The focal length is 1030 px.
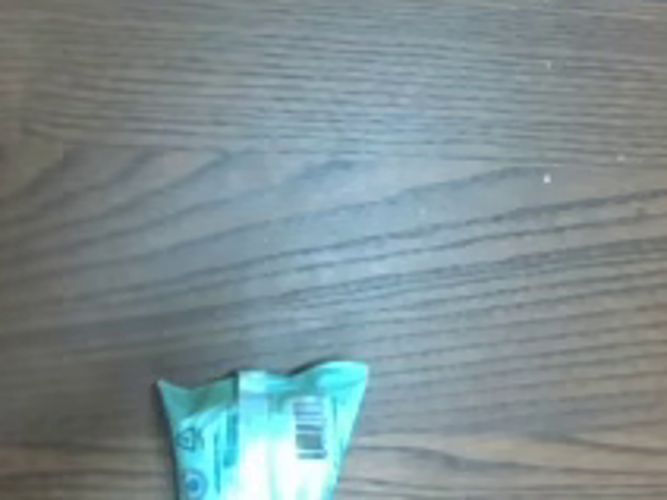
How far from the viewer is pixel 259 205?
0.446 m

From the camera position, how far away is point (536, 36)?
470mm

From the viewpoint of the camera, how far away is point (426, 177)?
1.503 feet

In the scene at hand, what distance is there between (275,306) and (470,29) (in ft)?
0.507

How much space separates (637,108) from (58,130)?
0.264 m

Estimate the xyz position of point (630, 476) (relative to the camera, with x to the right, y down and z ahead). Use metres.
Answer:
(0.136, 0.103, 0.470)

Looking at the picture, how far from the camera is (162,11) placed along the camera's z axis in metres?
0.441

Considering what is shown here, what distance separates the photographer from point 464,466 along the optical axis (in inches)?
18.00

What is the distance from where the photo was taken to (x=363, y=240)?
0.453 meters

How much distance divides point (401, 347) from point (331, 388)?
4.3 centimetres

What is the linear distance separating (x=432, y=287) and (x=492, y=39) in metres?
0.118

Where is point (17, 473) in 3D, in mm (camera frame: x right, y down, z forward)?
(-128, 90, 426)

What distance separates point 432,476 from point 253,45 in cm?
20.5

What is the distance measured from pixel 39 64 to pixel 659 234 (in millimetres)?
290

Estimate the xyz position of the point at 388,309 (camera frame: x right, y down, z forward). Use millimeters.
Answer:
(25, 26, 454)

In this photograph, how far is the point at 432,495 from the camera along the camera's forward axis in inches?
17.89

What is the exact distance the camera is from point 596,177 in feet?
1.549

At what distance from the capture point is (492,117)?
46.5cm
